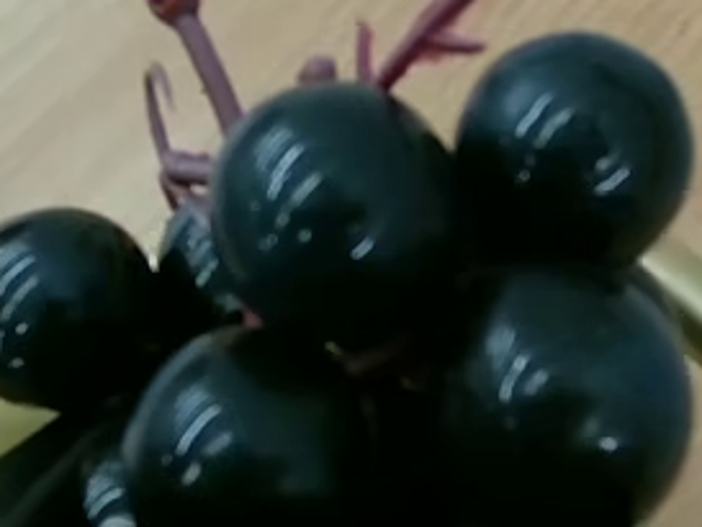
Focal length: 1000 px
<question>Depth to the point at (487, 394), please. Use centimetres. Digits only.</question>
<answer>8.4</answer>
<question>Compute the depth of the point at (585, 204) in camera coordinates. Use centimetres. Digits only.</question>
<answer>8.7</answer>
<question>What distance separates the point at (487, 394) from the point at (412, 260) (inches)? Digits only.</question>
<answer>0.5</answer>
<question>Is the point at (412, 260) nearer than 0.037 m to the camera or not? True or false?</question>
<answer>False</answer>
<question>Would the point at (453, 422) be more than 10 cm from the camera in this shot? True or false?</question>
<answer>False</answer>
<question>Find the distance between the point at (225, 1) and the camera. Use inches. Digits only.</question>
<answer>9.0</answer>
